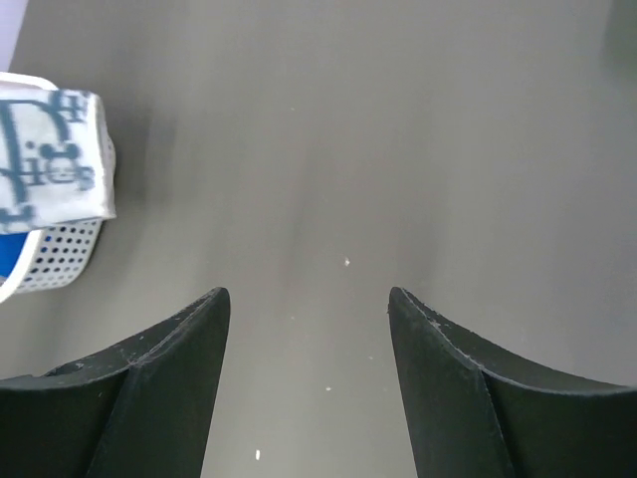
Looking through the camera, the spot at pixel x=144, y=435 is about 7.3 cm away.
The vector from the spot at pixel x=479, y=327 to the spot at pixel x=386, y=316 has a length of 6.9 cm.
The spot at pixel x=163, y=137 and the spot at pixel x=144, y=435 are 41.6 cm apart.
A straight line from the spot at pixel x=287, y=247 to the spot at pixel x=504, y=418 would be 30.2 cm long.
